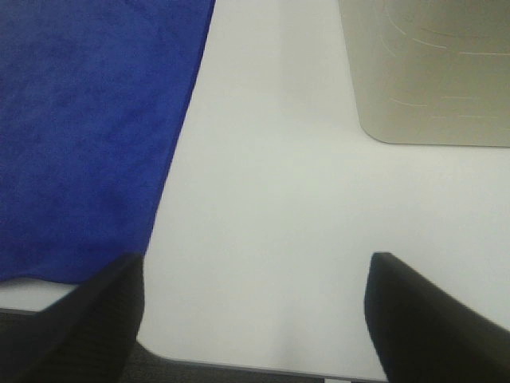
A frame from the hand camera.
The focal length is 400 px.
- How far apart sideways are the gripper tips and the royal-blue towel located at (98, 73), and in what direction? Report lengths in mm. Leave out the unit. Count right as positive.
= -171
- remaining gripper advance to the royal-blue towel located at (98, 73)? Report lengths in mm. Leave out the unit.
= 373
